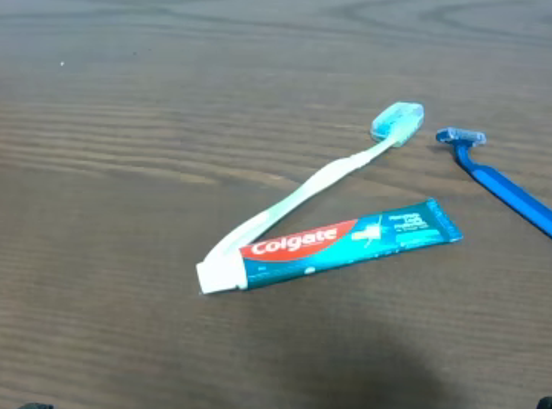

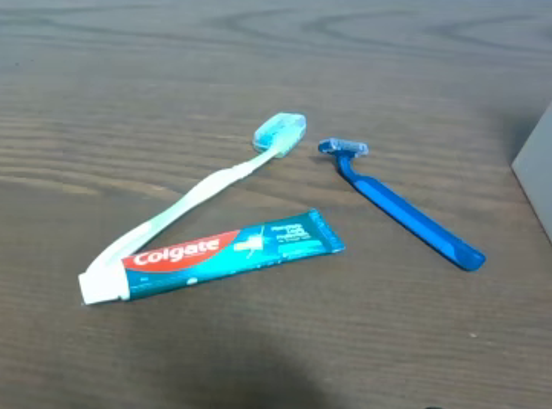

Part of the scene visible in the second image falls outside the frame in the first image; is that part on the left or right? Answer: right
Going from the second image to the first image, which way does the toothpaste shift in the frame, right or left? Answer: right
